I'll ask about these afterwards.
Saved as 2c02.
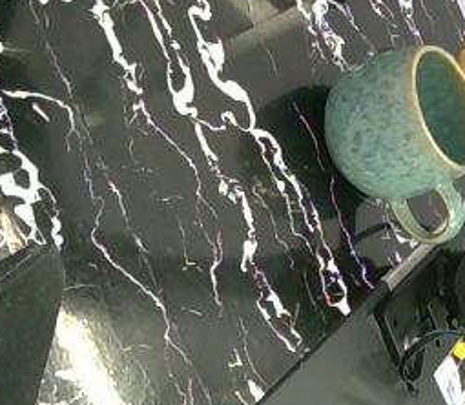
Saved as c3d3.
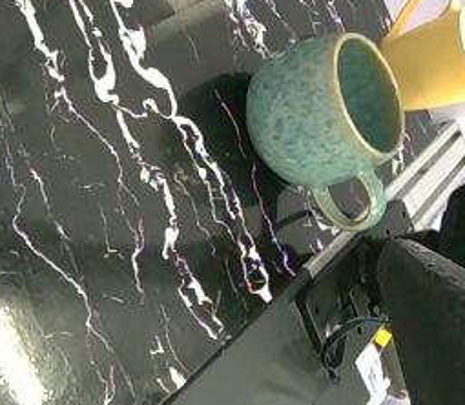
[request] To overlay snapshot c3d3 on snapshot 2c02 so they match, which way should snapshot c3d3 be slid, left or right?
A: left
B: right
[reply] B
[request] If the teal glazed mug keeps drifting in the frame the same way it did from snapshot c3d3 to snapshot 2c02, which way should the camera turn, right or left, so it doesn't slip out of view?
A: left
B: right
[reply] B
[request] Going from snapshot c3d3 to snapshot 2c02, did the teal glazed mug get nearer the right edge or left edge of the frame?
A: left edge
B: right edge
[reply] B
